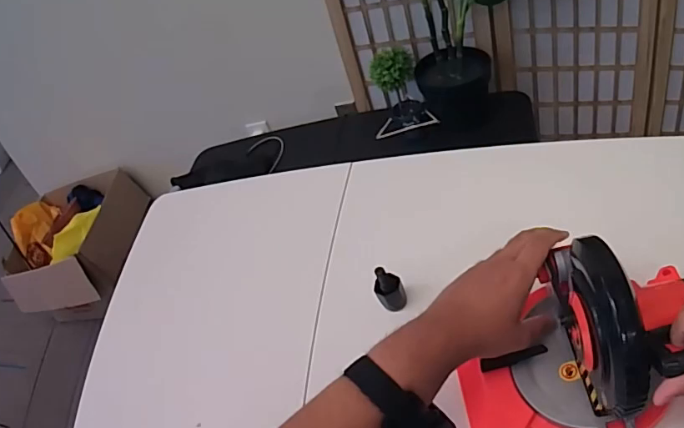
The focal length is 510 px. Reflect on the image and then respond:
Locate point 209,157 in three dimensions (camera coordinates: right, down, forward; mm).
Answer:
(-421, -177, 1556)

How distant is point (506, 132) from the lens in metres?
1.299

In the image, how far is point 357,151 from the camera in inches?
49.70

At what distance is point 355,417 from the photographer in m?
0.336

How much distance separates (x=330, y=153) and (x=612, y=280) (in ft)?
3.381

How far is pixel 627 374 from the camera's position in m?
0.283

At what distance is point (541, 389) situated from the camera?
413 millimetres

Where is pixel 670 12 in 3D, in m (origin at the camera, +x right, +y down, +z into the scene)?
(0.743, -0.525, 0.990)

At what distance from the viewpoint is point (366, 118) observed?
142.8 centimetres

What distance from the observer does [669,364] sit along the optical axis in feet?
0.873

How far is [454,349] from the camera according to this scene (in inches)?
14.67

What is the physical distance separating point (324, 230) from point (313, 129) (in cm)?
82.4

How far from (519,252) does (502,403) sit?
5.47 inches

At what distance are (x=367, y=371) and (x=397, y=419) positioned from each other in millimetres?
41

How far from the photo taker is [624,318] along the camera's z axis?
28.7cm

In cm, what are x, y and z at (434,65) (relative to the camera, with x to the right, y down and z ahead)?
(20.3, -35.4, 117.6)
